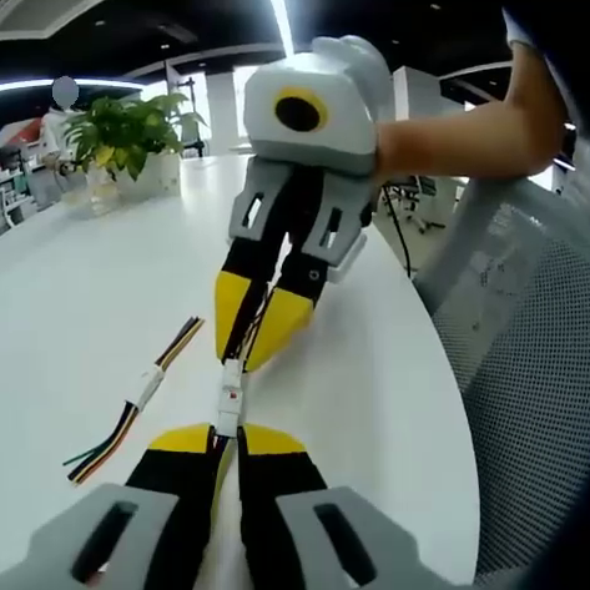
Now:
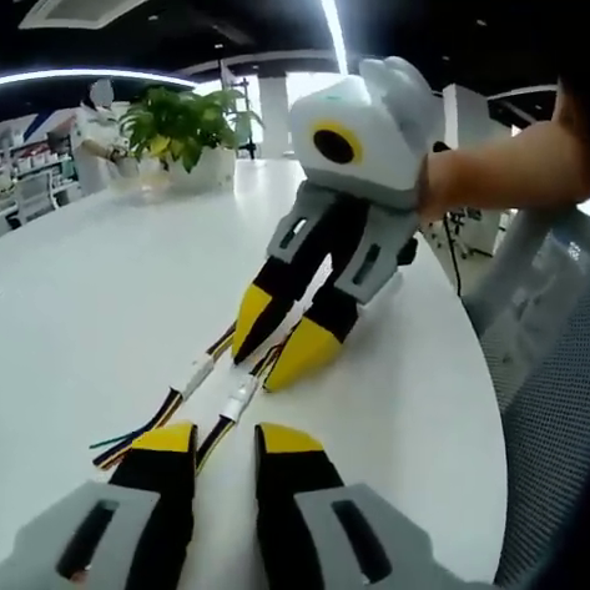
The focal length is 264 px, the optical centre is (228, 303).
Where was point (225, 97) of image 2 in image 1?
[168, 101]
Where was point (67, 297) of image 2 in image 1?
[27, 322]
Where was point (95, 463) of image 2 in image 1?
[70, 478]
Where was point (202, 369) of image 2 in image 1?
[153, 380]
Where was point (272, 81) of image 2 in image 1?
[219, 77]
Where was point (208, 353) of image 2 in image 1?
[158, 364]
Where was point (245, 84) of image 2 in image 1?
[190, 83]
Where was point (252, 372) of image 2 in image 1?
moved
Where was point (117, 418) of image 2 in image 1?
[84, 434]
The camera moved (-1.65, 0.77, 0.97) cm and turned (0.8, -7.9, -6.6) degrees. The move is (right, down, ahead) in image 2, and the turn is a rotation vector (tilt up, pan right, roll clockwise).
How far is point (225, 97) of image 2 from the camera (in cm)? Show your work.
Match in image 1: (168, 101)
Lens distortion: too large to triangulate
Depth by eye ≈ 52.4 cm
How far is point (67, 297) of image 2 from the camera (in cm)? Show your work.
Match in image 1: (27, 322)
Lens distortion: too large to triangulate
Depth by eye ≈ 26.5 cm
